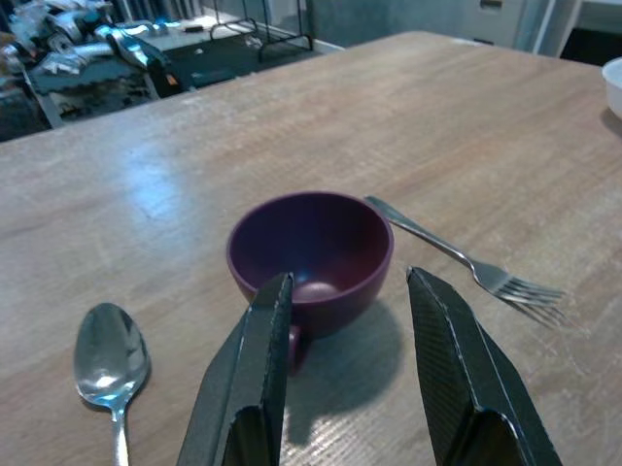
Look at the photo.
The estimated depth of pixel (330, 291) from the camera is 27.8 cm.
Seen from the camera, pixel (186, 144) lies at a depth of 48.5 cm.
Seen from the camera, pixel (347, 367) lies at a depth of 23.7 cm.
